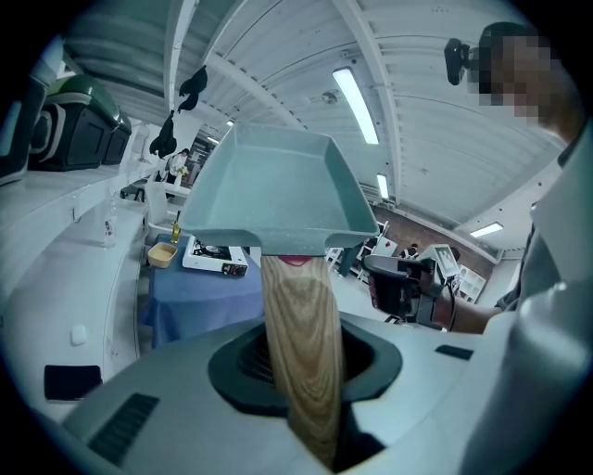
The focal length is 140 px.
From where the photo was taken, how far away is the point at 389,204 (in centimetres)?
394.0

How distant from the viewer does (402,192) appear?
3.189m

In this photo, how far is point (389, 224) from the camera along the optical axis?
3.986 meters

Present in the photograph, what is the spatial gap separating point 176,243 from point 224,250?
33.4cm

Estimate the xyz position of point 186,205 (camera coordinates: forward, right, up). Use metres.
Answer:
(0.099, -0.096, 0.029)

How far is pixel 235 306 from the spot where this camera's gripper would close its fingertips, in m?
0.664

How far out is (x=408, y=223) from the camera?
3695 mm

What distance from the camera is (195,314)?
1.563 ft

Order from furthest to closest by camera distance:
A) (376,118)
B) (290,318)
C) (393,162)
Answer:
(393,162)
(376,118)
(290,318)

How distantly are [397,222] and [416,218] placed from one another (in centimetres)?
58.4

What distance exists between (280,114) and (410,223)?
4537mm

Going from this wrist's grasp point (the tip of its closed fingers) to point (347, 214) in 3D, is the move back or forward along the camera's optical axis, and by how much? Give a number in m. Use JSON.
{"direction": "forward", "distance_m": 0.035}

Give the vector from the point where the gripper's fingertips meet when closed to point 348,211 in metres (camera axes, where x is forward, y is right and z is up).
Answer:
(0.034, 0.046, 0.083)

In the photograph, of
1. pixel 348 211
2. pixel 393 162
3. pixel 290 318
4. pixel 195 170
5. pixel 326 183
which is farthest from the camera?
pixel 195 170

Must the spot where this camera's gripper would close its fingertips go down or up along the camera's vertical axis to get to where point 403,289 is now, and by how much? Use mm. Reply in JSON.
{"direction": "down", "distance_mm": 36}

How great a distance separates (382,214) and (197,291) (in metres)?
4.971

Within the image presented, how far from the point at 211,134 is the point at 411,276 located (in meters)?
6.581

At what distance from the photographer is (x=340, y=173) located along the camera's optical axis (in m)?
0.161

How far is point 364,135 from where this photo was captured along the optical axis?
5.322 feet

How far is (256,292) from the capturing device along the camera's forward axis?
0.697 m

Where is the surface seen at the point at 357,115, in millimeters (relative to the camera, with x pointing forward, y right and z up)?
(1309, 720, 1527)

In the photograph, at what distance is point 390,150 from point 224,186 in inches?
109.90

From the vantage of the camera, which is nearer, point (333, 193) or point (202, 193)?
point (202, 193)

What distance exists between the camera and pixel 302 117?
2.286m

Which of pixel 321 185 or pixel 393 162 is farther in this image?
pixel 393 162

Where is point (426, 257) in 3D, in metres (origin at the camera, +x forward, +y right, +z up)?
(0.194, 0.225, -0.032)
